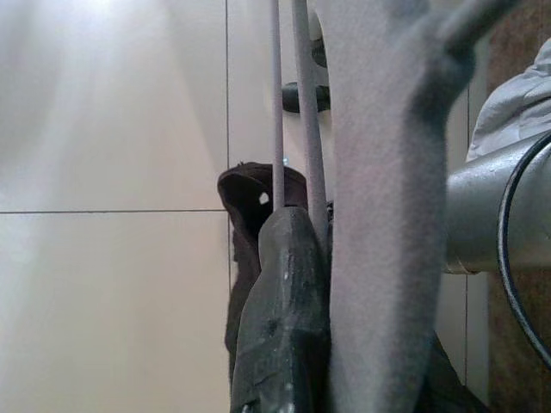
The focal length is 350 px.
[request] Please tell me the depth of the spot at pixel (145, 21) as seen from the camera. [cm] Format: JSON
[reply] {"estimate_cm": 76.7}
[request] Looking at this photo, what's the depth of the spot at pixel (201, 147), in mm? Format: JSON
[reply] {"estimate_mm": 774}
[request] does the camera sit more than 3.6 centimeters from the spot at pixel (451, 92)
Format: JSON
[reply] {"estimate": true}
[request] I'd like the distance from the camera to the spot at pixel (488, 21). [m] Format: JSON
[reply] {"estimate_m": 0.064}
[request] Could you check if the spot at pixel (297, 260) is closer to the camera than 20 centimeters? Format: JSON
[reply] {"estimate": true}
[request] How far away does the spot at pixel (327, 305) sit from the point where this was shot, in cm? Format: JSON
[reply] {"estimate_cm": 6.3}
